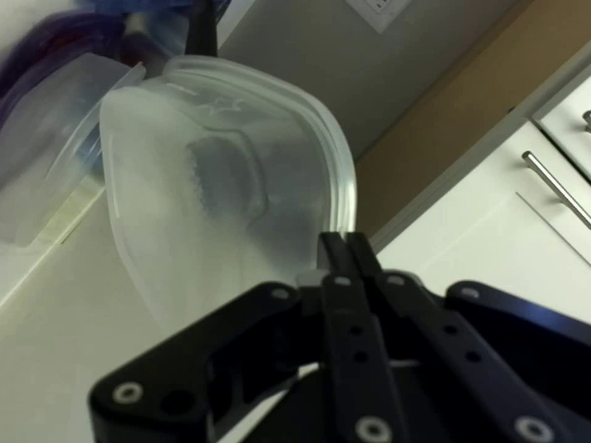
Please compare pixel [85, 59] and pixel [505, 102] and say which is nearer to the camera.
pixel [85, 59]
Not the pixel distance, the real one: how far is pixel [342, 320] from pixel [505, 102] (inches)? Leave out the unit.
24.2
How far does the camera sit from pixel [202, 377] (inches)? Leave out the unit.
3.6
Find the depth of pixel [411, 55]. Give it in inches. Leave out the unit.
31.9
Could you check if pixel [55, 308] is closer to the camera than 30 in? True or false?
true
Give me the range from the camera to pixel [563, 418]. Give it in inches. Leave out the unit.
3.2
If I'm looking through this camera, how far away is pixel [342, 320] (inches)? Leave out the unit.
4.0
